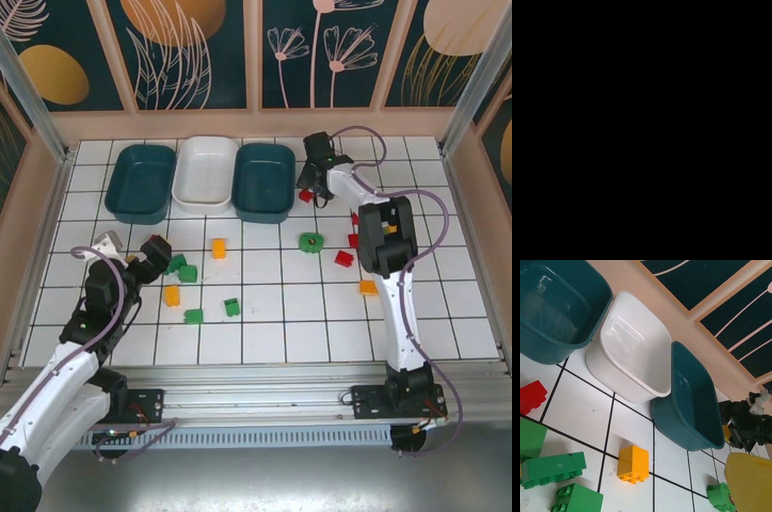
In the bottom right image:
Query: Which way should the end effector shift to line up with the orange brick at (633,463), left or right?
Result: Right
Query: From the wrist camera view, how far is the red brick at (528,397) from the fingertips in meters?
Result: Approx. 0.171 m
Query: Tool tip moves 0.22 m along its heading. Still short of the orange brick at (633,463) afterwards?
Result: No
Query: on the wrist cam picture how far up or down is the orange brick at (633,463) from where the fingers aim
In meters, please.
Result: 0.145 m down
